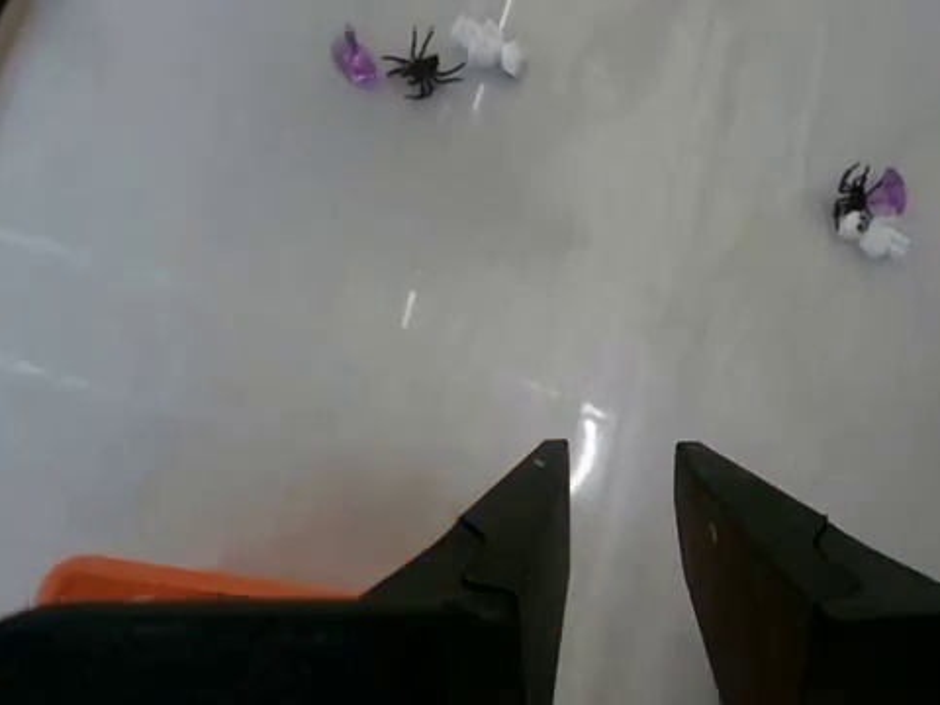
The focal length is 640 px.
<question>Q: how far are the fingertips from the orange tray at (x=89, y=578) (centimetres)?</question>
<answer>About 16.0 centimetres.</answer>
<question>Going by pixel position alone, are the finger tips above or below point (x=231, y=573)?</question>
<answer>Above.</answer>
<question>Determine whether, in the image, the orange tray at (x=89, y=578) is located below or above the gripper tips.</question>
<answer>Below.</answer>
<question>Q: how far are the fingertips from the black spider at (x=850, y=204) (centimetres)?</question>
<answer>About 25.7 centimetres.</answer>
